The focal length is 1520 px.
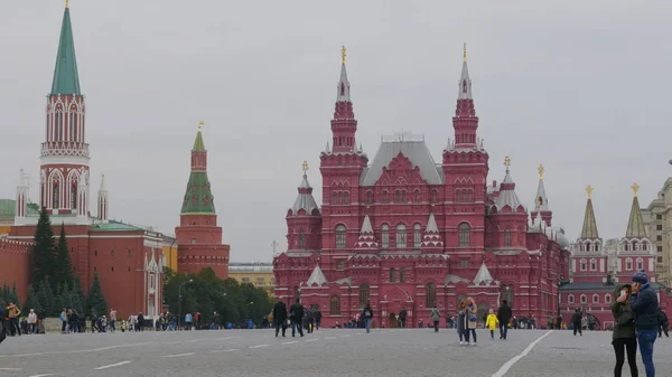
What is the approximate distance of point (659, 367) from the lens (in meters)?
31.5

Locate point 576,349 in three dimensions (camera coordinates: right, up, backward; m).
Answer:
(6.63, -4.45, -42.09)

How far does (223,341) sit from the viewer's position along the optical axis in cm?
4672

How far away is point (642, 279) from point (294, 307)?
30997mm

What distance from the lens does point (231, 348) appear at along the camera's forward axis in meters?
39.5

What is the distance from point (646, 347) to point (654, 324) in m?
0.46

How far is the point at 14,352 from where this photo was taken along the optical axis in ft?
119

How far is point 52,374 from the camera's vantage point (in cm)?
2548

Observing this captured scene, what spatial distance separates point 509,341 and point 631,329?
86.5 feet

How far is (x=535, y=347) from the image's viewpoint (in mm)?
43438

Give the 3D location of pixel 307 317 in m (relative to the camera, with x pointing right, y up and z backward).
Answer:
(-1.22, -5.52, -65.38)

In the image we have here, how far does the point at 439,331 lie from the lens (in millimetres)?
72188

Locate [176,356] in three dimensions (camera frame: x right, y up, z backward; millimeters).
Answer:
(-3527, -3713, -33688)

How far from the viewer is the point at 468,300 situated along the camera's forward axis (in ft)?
147

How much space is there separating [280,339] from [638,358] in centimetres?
1729

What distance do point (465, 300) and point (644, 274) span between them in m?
21.0

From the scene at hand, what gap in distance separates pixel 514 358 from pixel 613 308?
10764 millimetres

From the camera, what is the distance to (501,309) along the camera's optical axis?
53438 millimetres
